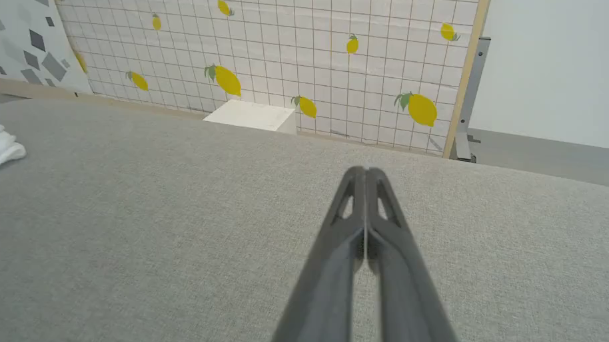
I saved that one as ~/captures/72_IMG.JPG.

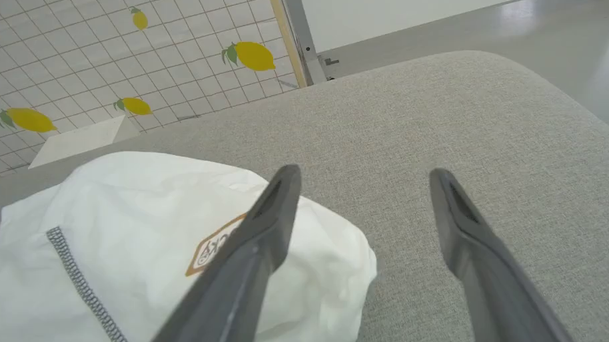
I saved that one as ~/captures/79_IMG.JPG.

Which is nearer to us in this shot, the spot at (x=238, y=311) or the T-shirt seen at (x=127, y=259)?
spot at (x=238, y=311)
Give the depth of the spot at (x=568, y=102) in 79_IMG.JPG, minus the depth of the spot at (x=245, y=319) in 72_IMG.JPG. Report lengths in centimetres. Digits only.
5.0
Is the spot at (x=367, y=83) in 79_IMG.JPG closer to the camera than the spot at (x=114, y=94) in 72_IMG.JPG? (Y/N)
Y
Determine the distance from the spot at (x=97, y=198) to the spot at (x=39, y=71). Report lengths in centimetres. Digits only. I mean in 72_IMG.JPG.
129.8
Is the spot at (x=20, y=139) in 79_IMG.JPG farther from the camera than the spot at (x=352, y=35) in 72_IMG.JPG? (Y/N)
Y
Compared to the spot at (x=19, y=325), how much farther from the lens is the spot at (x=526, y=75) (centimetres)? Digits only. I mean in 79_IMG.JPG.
14.0
